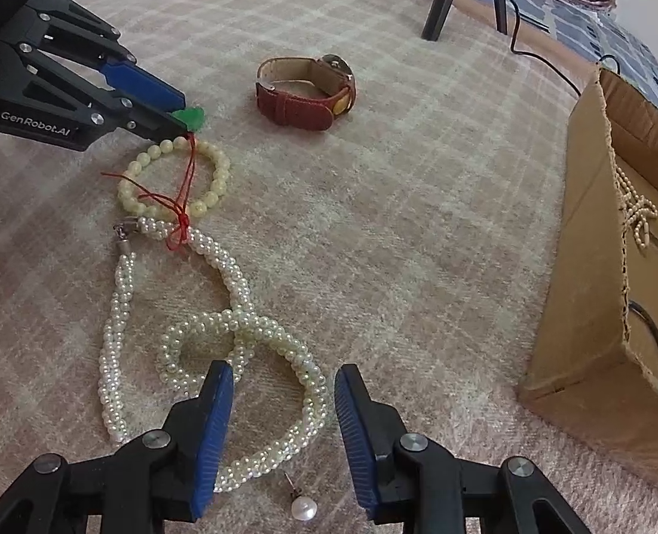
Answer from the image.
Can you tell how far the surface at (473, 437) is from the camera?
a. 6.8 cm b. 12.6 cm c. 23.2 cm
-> b
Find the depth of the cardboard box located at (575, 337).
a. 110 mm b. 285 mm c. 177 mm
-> a
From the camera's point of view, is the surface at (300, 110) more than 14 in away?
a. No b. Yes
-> a
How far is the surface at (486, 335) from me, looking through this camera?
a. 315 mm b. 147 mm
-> b
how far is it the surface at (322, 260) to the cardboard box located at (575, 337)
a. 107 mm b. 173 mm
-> a
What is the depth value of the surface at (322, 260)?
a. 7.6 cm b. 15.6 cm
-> b
